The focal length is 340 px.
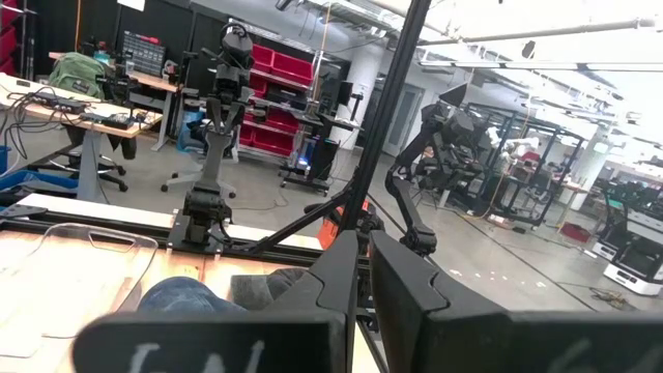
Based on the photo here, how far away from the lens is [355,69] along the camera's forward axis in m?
4.93

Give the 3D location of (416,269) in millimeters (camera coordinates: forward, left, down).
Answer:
(76, -19, 18)

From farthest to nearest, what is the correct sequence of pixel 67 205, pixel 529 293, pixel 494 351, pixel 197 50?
pixel 197 50, pixel 529 293, pixel 67 205, pixel 494 351

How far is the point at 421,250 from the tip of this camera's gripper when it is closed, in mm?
850

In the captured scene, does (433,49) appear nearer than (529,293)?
No

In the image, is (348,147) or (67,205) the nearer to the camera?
(67,205)

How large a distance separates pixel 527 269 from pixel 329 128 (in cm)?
284.1

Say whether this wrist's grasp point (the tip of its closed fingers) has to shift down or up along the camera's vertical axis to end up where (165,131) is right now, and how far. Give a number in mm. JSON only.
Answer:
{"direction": "up", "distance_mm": 716}

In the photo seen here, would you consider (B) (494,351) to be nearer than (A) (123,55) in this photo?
Yes

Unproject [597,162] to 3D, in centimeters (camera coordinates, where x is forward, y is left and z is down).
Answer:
(460.4, -364.7, -38.1)

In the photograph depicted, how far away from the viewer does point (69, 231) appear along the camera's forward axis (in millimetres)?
705

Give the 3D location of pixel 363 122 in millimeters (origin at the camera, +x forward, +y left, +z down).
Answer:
(4696, -402, -934)

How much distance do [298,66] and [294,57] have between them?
14.7cm

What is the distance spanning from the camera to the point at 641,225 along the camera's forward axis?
420.4 centimetres

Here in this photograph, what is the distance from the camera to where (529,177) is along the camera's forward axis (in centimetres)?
484.7

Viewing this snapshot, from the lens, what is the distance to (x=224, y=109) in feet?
2.39

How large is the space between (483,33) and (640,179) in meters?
2.80

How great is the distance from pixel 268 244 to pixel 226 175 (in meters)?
3.16

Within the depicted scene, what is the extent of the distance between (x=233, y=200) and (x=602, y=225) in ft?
15.68

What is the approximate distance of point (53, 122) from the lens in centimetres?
169.7

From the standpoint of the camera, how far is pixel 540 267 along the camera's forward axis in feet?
13.26

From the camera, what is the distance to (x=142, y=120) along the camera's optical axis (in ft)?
6.71

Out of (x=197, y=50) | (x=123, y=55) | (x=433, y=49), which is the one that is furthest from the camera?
(x=433, y=49)

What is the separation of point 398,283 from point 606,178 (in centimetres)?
578.0

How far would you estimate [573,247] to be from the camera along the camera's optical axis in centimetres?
468.8

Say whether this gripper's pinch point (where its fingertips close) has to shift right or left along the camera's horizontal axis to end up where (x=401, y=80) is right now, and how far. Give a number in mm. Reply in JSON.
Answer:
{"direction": "right", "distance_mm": 144}

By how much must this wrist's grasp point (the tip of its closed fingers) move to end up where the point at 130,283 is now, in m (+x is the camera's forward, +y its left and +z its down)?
(0.523, 0.399, 0.159)
